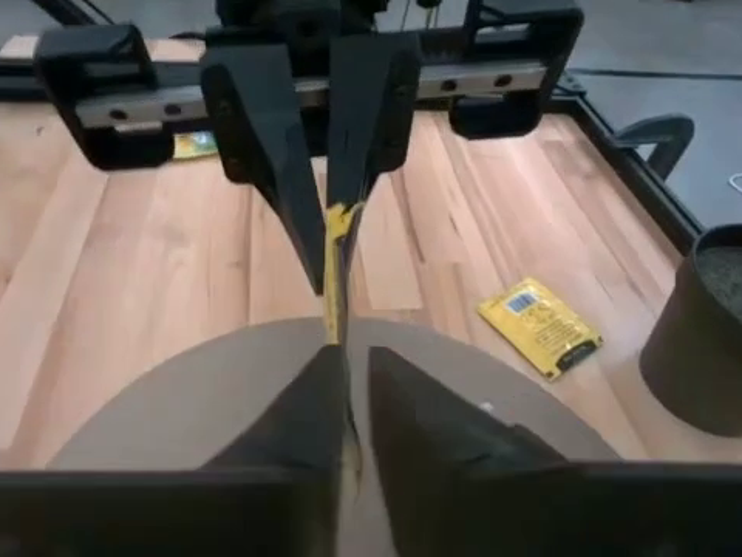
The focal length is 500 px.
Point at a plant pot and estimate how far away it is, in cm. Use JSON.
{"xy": [727, 350], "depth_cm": 28.1}
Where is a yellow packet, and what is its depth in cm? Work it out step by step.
Position in the image: (527, 314)
Opposite edges: (507, 292), (578, 361)
Size in pixels = √((578 − 507)² + (361 − 292)²) = 99 px
True size ≈ 7.2 cm
Distance = focal length × true size / size in pixels = 500 × 7.2 / 99 = 36.4 cm
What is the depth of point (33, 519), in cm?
3.5
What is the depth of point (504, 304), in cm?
39.2
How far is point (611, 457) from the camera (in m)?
0.314
